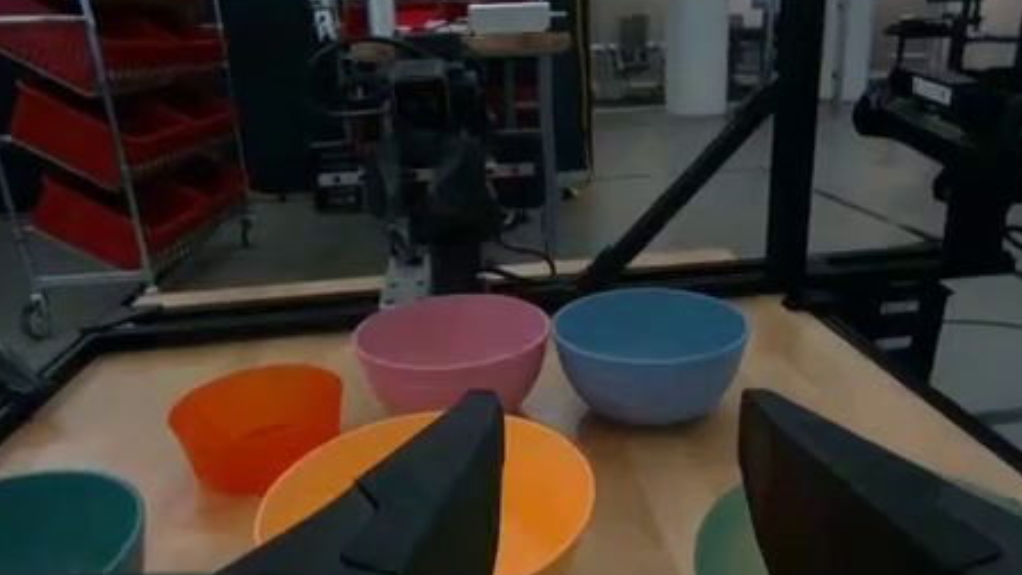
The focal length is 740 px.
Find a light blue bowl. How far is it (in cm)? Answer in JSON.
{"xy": [653, 343], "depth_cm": 64.9}
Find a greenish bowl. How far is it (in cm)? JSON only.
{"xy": [44, 525], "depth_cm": 39.0}
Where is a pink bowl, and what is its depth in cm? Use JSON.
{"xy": [445, 345], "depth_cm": 63.6}
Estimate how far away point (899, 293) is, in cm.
82.5
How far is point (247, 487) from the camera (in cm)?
49.5
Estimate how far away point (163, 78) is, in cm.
279.1
